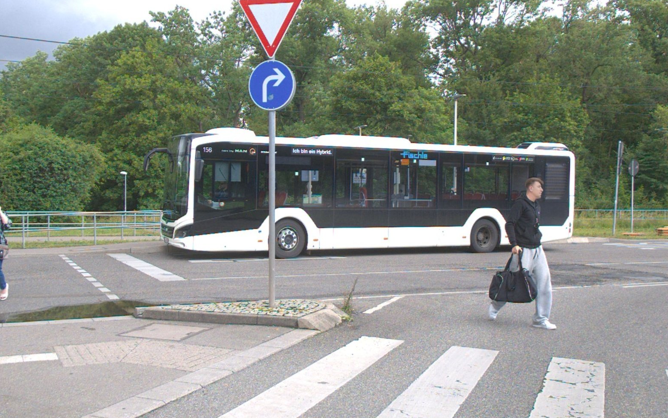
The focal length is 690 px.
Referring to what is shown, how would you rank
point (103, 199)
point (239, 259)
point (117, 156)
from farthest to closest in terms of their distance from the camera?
point (103, 199) → point (117, 156) → point (239, 259)

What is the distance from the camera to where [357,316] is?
891 cm

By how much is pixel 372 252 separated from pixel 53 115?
65.5 meters

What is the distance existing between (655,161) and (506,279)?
179 feet

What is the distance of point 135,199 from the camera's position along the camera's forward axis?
59528 mm

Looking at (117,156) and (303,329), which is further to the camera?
(117,156)

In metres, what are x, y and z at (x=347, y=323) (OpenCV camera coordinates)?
(0.16, 1.33, 8.47)

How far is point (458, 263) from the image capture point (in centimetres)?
1646

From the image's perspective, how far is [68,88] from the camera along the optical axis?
239 ft

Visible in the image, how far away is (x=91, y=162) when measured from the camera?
39.5 metres

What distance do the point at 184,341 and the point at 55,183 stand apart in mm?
33052

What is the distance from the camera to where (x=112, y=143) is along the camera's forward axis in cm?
5903

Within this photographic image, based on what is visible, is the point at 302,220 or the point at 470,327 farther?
the point at 302,220

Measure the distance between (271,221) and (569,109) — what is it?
42.7m

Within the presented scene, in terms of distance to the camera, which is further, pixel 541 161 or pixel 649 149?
pixel 649 149

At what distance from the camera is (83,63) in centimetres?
6975

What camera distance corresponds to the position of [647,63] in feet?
235

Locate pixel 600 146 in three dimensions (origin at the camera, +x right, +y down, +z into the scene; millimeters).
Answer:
(27906, -6259, 73339)

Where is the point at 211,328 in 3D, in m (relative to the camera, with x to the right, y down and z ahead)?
(-1.41, 1.31, 7.94)

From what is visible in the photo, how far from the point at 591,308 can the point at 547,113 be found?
47.2 metres

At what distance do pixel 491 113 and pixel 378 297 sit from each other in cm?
6040

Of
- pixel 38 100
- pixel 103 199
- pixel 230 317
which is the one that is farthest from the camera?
pixel 38 100

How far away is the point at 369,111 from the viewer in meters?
46.5
